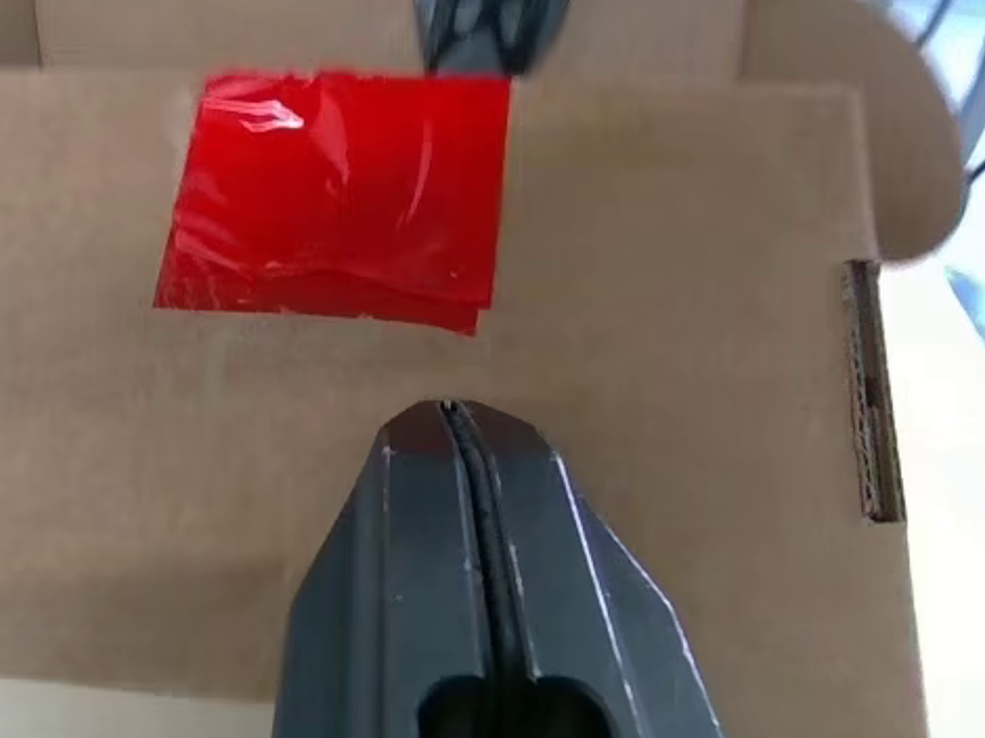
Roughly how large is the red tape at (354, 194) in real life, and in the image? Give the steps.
Real span ≈ 4.4 cm
Edges: (182, 180), (500, 206)
Span in the image = √((500 − 182)² + (206 − 180)²) = 319 px
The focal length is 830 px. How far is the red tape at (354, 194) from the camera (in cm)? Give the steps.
Depth = focal length × real span ÷ span in the image = 830 × 4.4 ÷ 319 = 11.4 cm
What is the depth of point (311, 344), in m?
0.107
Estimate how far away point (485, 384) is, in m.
0.104
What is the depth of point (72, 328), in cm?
11.2
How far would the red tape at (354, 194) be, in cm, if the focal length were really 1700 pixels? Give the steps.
Depth = focal length × real span ÷ span in the image = 1700 × 4.4 ÷ 319 = 23.4 cm
